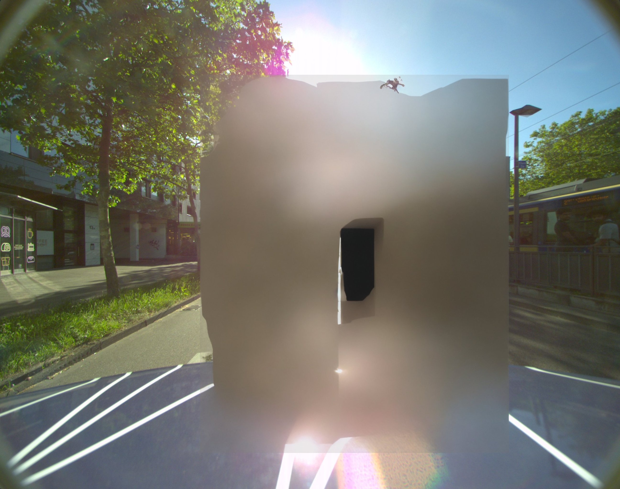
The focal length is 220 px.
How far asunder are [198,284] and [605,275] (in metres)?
10.4

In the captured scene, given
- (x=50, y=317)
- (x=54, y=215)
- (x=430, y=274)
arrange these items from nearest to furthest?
(x=50, y=317) < (x=430, y=274) < (x=54, y=215)

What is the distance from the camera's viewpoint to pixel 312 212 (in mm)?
57615

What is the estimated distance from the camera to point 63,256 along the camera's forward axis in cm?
1324

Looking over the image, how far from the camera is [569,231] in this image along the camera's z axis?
4.73 metres

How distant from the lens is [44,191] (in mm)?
11242

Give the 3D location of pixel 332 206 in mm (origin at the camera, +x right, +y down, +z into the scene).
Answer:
(2363, -4468, 24263)

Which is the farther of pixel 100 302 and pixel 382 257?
pixel 382 257

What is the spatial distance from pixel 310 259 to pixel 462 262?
5288 mm

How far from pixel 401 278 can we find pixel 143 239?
2571cm

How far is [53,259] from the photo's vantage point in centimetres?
1295

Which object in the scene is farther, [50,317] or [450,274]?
[450,274]

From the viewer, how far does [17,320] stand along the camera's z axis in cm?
493

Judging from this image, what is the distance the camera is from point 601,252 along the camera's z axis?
3.90 m

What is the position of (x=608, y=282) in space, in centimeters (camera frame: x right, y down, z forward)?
(525, 63, 385)

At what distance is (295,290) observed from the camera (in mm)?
8065

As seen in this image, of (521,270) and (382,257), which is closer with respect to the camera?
(521,270)

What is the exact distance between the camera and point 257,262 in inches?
845

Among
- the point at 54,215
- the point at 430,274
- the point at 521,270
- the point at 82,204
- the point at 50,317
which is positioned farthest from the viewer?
the point at 82,204

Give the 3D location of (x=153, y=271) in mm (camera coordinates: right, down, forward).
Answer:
(-9680, 1495, 13362)

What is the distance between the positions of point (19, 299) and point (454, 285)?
13877 millimetres

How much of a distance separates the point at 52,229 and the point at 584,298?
22634mm

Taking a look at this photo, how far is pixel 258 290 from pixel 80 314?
15.2 feet
